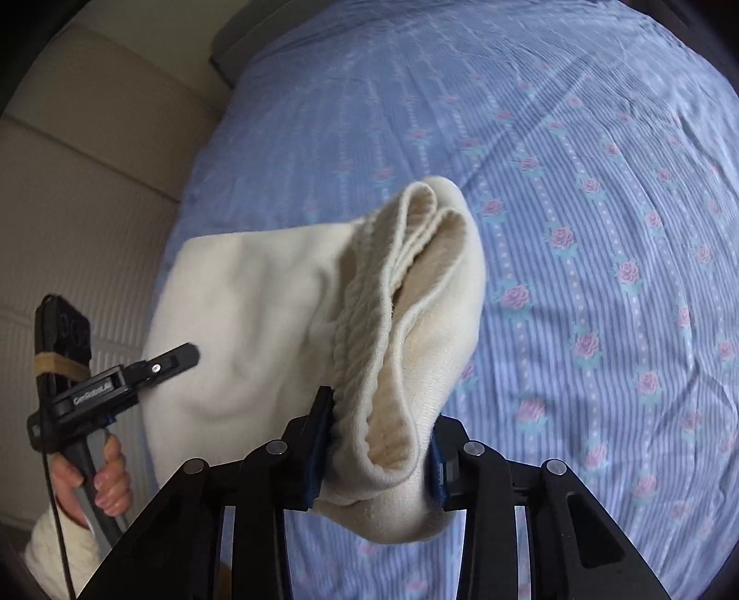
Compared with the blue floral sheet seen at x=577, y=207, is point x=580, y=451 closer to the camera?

yes

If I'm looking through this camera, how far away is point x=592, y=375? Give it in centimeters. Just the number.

15.4

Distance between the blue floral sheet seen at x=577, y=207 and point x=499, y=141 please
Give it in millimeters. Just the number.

105

